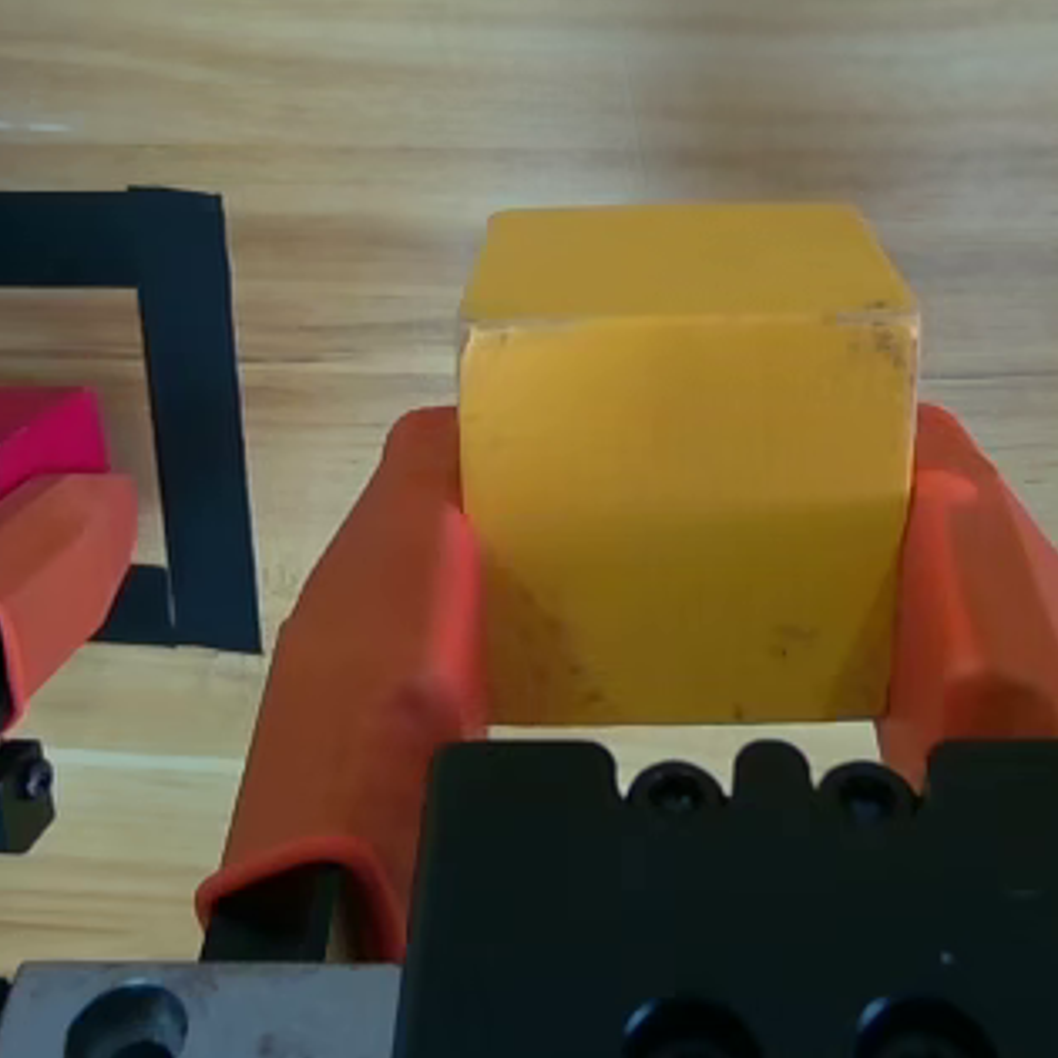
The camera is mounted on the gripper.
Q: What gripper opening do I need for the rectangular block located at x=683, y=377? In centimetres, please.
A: 4.1 centimetres
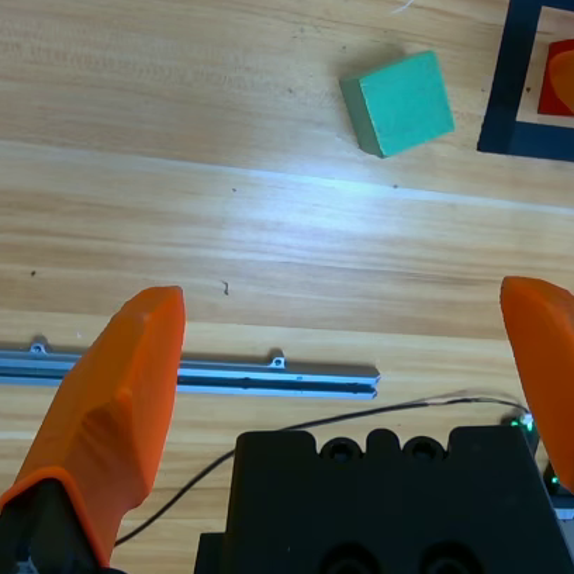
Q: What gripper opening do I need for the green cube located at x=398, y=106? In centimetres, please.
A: 5.1 centimetres
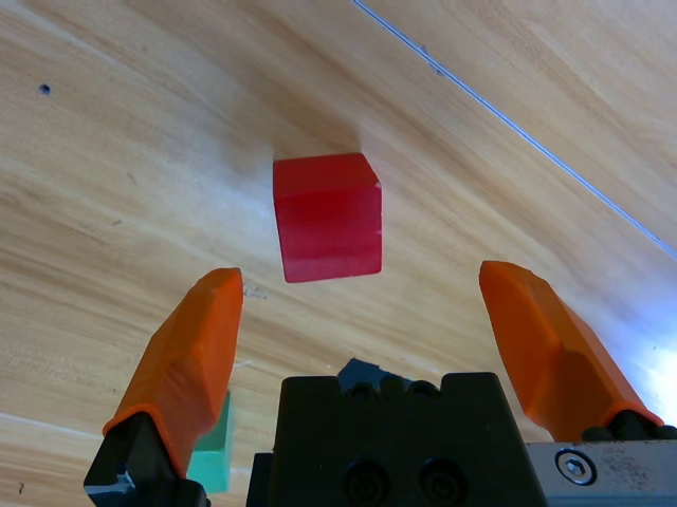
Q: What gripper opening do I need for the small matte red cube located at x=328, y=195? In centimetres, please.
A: 3.9 centimetres
